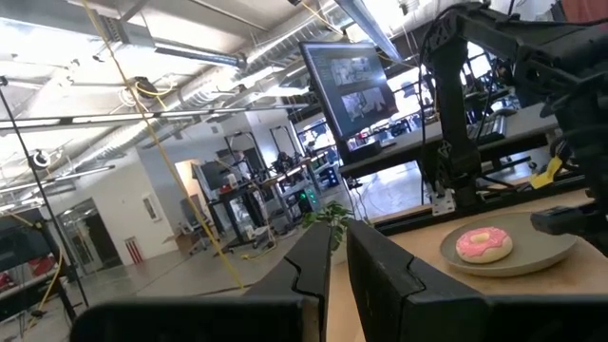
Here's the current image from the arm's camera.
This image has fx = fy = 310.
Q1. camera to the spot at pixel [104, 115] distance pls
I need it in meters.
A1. Approximately 4.46 meters.

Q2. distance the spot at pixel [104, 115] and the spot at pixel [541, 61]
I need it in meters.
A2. Approximately 5.27 meters.

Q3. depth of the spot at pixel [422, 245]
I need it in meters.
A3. Approximately 0.63 meters.

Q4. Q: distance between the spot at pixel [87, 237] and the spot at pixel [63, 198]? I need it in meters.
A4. Approximately 0.84 meters.

